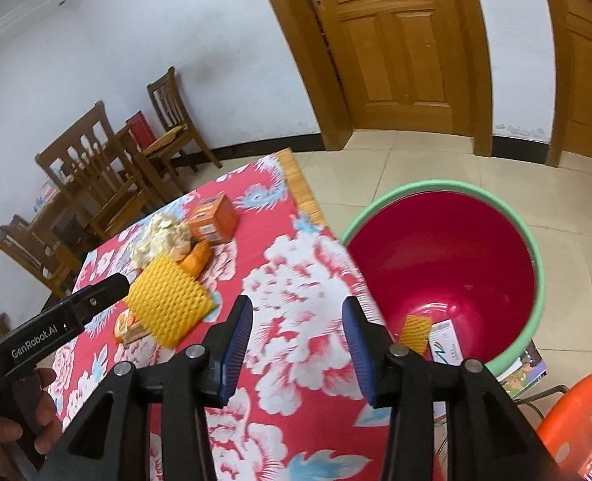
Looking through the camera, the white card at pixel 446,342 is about 0.350m away.
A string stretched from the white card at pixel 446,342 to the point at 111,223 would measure 1.365m.
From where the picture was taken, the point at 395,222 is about 0.324m away.
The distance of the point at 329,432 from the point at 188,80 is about 2.031m.
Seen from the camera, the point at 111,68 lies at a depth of 1.580m.
